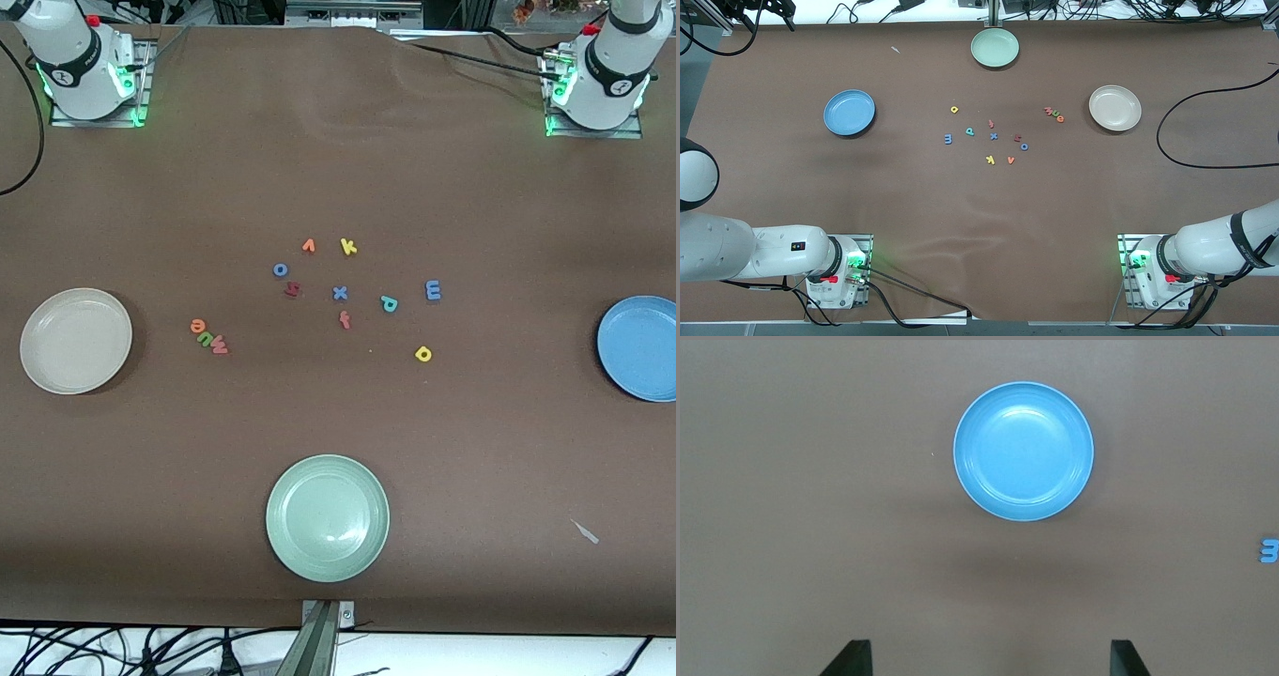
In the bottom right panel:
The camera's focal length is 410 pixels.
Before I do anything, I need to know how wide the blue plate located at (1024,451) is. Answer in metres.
0.199 m.
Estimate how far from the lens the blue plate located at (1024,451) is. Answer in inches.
23.1 in.
